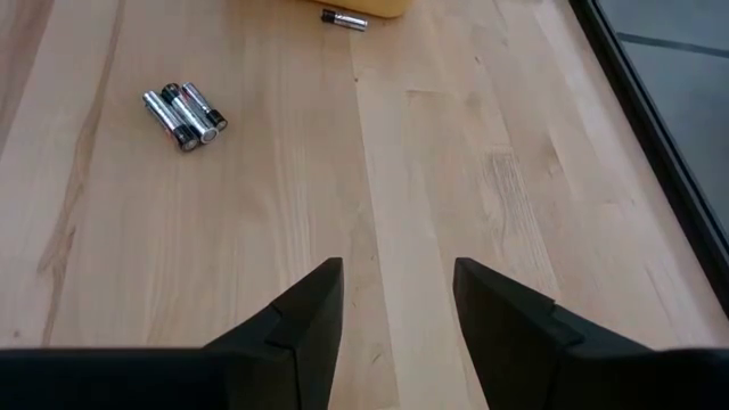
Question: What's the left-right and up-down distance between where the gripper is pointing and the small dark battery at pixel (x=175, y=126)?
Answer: 14.1 cm left, 1.9 cm up

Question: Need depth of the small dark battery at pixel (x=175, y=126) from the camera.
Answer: 25.2 cm

